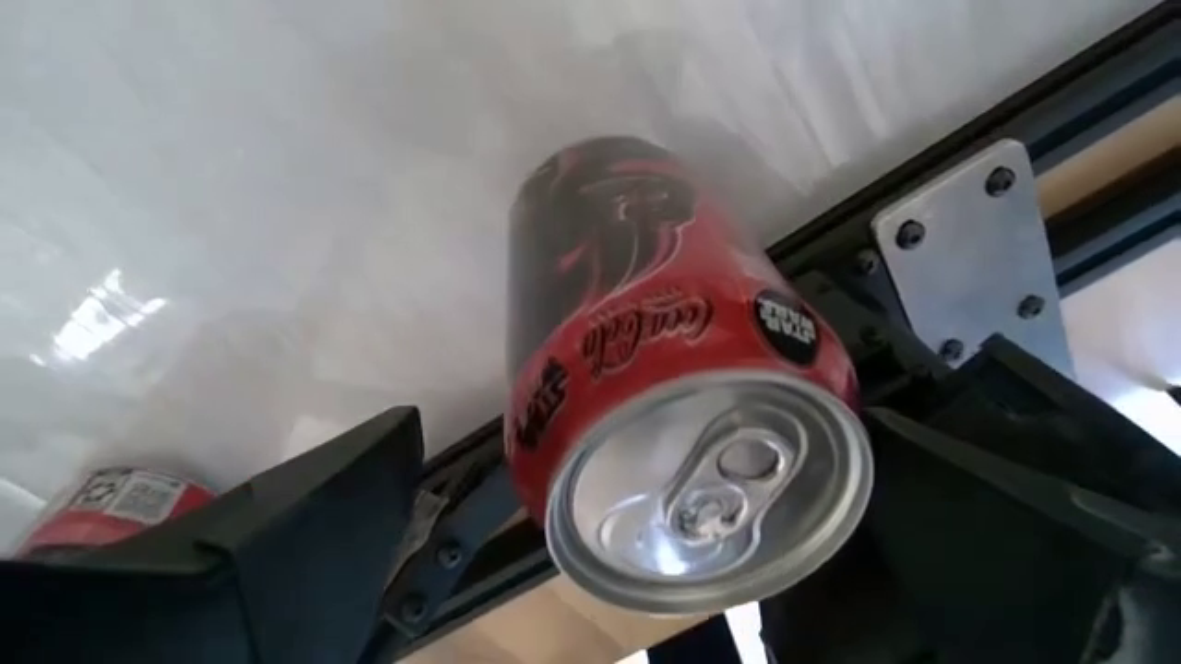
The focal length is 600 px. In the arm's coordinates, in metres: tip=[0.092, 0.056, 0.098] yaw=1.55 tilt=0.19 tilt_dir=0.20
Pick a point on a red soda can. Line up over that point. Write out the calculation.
Red soda can: at (687, 441)
Going straight down, the gripper lands at: (649, 434)
Error right in the image ≈ 0.005 m
Error up in the image ≈ 0.005 m
Image right, in the arm's axes = (cos(yaw), sin(yaw)) = (cos(1.55), sin(1.55)) = (0.021, 1.000)
Image up, in the arm's axes = (-sin(yaw), cos(yaw)) = (-1.000, 0.021)
Move = error right × image right + error up × image up = 0.005 × (0.021, 1.000) + 0.005 × (-1.000, 0.021) = (-0.005, 0.005) m
Target = tip + move = (0.092, 0.056) + (-0.005, 0.005) = (0.087, 0.061) m
Distance to move = √((-0.005)² + 0.005²) = 0.007 m
Already lined up (within 0.02 m)? 0.007 < 0.02, so yes
